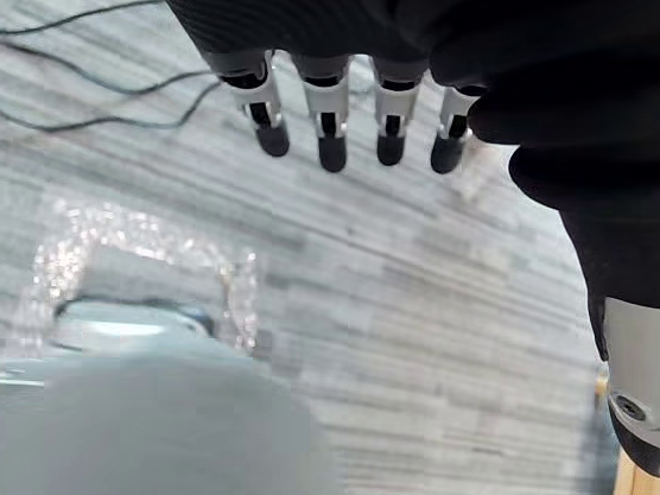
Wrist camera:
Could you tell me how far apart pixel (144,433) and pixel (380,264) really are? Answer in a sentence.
It comes to 22.8 inches.
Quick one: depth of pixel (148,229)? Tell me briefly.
Estimated at 22.5 inches.
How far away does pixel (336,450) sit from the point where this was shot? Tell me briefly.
About 24.9 inches from the camera.
